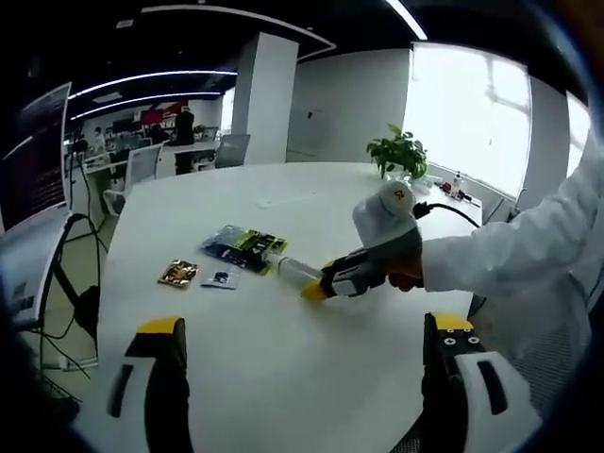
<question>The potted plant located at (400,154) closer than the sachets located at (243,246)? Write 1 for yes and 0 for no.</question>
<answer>0</answer>
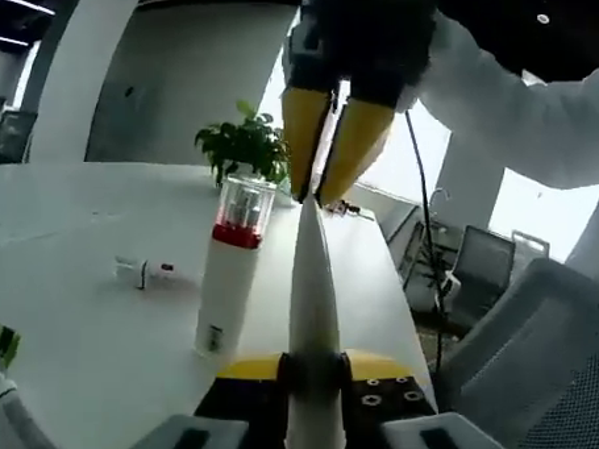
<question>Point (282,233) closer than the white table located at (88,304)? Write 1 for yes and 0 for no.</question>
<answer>0</answer>
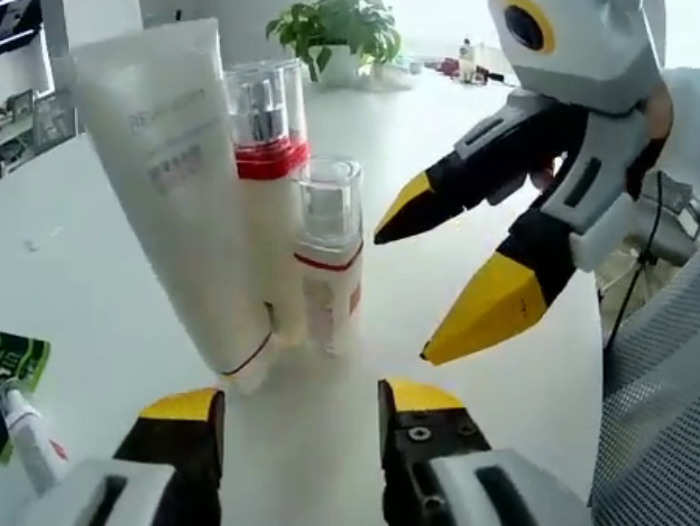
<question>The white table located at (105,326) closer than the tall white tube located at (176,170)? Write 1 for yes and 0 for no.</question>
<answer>0</answer>
